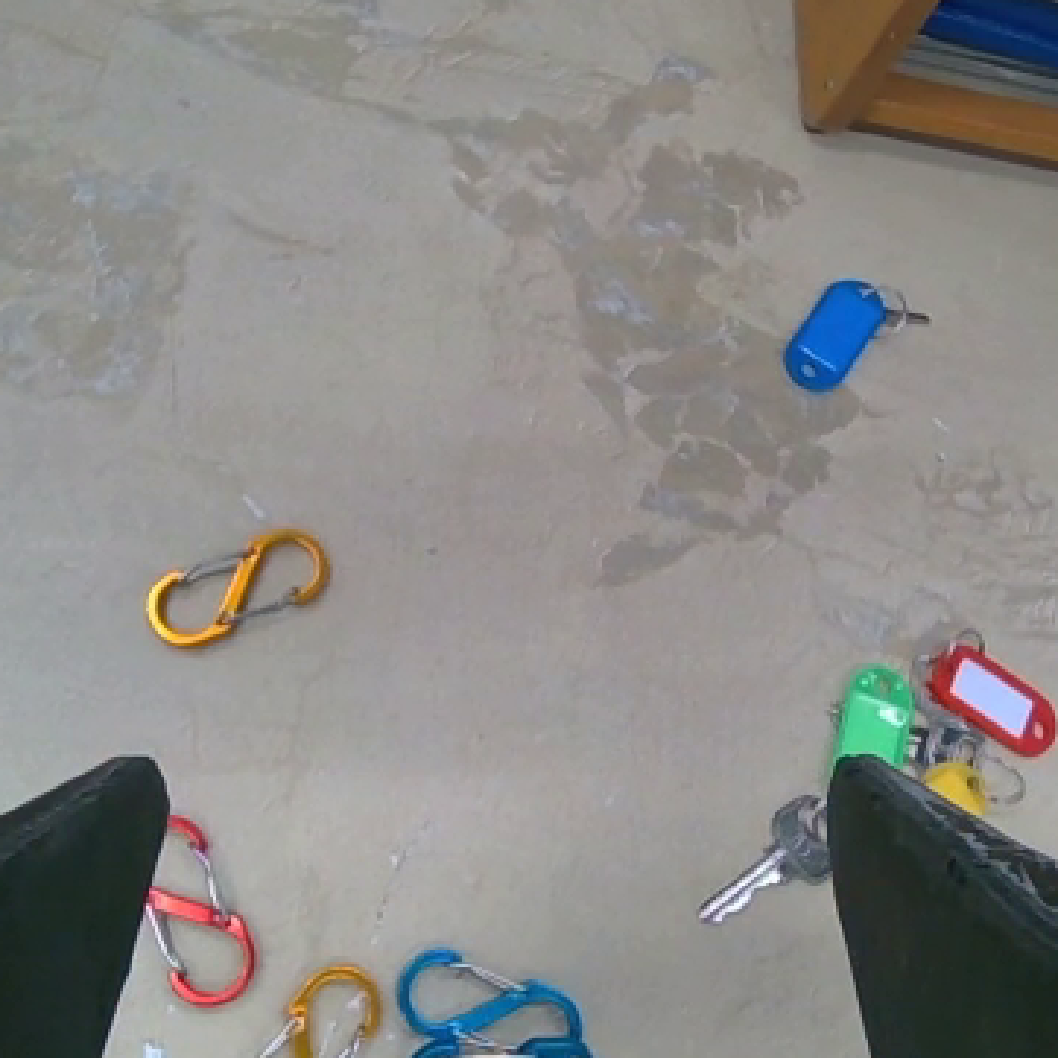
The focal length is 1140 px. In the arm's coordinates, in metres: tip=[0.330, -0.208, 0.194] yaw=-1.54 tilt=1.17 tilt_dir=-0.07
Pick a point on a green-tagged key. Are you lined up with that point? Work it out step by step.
Green-tagged key: pixel (875, 714)
Going straight down, the gripper lands at: (371, 883)
Offset right in the picture ≈ 0.153 m
Offset up in the picture ≈ 0.053 m
Picture right, in the arm's axes = (cos(yaw), sin(yaw)) = (cos(-1.54), sin(-1.54)) = (0.031, -1.000)
Picture up, in the arm's axes = (-sin(yaw), cos(yaw)) = (1.000, 0.031)
Move = offset right · picture right + offset up · picture up = 0.153 · (0.031, -1.000) + 0.053 · (1.000, 0.031) = (0.058, -0.151) m
Target = tip + move = (0.330, -0.208) + (0.058, -0.151) = (0.388, -0.359) m
Distance to move = √(0.058² + (-0.151)²) = 0.162 m
Lined up (within 0.02 m)? 0.162 ≥ 0.02, so no
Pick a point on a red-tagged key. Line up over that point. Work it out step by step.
Red-tagged key: pixel (971, 685)
Going straight down, the gripper lands at: (371, 883)
Offset right in the picture ≈ 0.188 m
Offset up in the picture ≈ 0.064 m
Picture right, in the arm's axes = (cos(yaw), sin(yaw)) = (cos(-1.54), sin(-1.54)) = (0.031, -1.000)
Picture up, in the arm's axes = (-sin(yaw), cos(yaw)) = (1.000, 0.031)
Move = offset right · picture right + offset up · picture up = 0.188 · (0.031, -1.000) + 0.064 · (1.000, 0.031) = (0.070, -0.186) m
Target = tip + move = (0.330, -0.208) + (0.070, -0.186) = (0.400, -0.394) m
Distance to move = √(0.070² + (-0.186)²) = 0.199 m
Lined up to begin with (within 0.02 m)? 0.199 ≥ 0.02, so no
